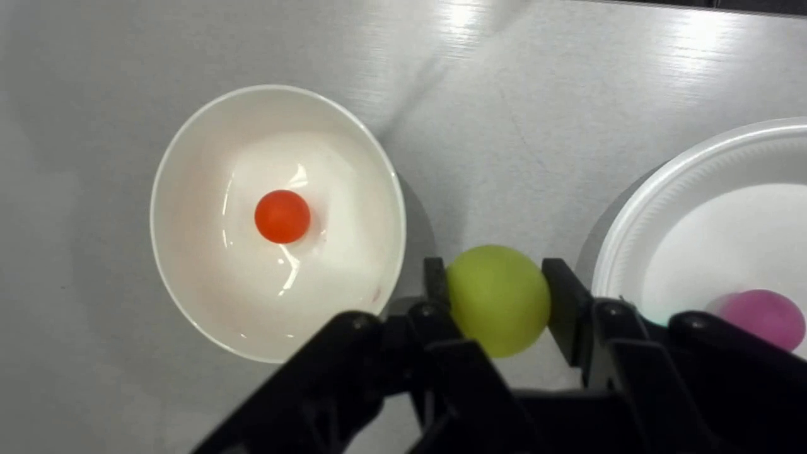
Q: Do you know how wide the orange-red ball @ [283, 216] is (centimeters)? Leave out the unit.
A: 3.9
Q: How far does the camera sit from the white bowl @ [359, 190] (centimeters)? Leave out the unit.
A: 34.1
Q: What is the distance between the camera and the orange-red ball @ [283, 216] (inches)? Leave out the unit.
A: 12.9
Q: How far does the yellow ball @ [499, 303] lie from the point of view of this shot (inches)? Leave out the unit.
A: 6.0
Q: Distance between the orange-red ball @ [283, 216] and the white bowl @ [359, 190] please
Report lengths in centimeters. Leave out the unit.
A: 5.7
